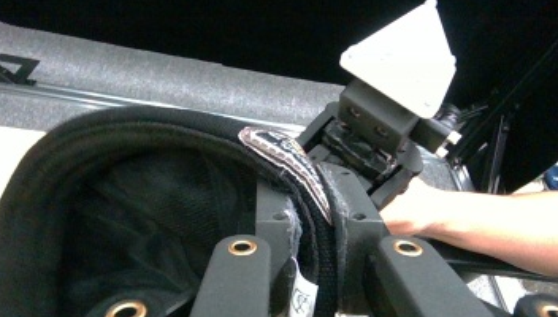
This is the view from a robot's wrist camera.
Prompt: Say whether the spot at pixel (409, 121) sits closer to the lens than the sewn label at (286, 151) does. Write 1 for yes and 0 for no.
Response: 0

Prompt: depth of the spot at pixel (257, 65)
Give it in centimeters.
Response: Depth: 128.4 centimeters.

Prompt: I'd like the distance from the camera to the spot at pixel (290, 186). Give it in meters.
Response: That's 0.091 meters.

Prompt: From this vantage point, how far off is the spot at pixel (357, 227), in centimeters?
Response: It's roughly 8.2 centimeters from the lens.

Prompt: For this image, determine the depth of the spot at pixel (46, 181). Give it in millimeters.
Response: Roughly 127 millimeters from the viewpoint.

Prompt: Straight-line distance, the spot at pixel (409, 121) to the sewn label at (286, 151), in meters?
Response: It comes to 0.121 meters.

